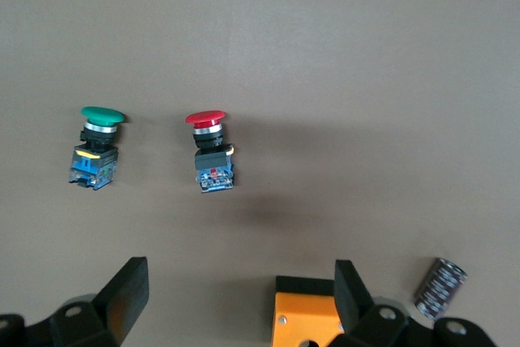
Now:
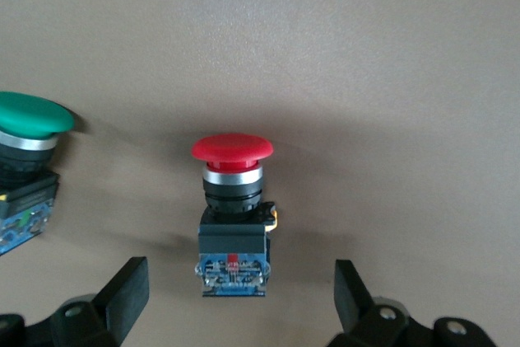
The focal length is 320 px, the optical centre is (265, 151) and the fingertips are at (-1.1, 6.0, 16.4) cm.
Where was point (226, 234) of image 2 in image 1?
[208, 158]
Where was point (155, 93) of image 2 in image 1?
[163, 96]
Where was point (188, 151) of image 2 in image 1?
[184, 122]
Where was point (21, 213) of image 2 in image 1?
[105, 167]
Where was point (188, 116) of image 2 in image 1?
[181, 106]
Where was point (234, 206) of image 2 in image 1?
[209, 144]
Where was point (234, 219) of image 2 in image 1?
[211, 151]
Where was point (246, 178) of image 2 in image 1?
[213, 129]
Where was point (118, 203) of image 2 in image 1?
[151, 157]
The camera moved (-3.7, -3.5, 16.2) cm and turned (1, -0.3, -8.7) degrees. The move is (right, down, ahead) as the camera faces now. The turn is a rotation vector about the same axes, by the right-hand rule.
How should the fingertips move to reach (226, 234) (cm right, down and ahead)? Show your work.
In image 1: (208, 158)
Lens distortion: small
Without the rotation = (208, 158) rotated by (-1, 0.3, 8.7) degrees = (209, 155)
Disparity in y = 155 - 234 = -79 px
Pixels from centre = 155 - 151 = 4 px
Depth = (focal length · move down - pixels from centre · move ahead) / disparity = (320 · (-3.5) - 4 · 16.2) / (-79) = (-1120 - 64.8) / (-79) = -1184.8 / (-79) = 15.0 cm
Right of the camera = (x - centre x) · depth / focal length = (226 - 265) · 15.0 / 320 = -1.8 cm
Down from the camera = (y - centre y) · depth / focal length = (234 - 151) · 15.0 / 320 = 3.9 cm
Offset = (right, down, depth) - fingertips = (-1.8, 3.9, 15.0) - (-1.1, 6.0, 16.4) = (-0.7, -2.1, -1.4) cm
If I closed now, would that point be between the fingertips? no
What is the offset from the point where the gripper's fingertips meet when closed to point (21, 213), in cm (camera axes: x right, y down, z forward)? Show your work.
In image 1: (105, 167)
Lens distortion: small
Without the rotation = (105, 167) rotated by (-1, 0.3, 8.7) degrees = (106, 148)
Disparity in x = 106 - 21 = 85 px
Pixels from centre = 106 - 265 = -159 px
Depth = (focal length · move right - pixels from centre · move ahead) / disparity = (320 · (-3.7) - (-159) · 16.2) / 85 = (-1184 - (-2575.8)) / 85 = 1391.8 / 85 = 16.4 cm
Right of the camera ≈ -12.6 cm
Down from the camera ≈ 3.3 cm
Offset = (right, down, depth) - fingertips = (-12.6, 3.3, 16.4) - (-1.1, 6.0, 16.4) = (-11.5, -2.7, 0.0) cm
If I closed now, would that point be between the fingertips? no
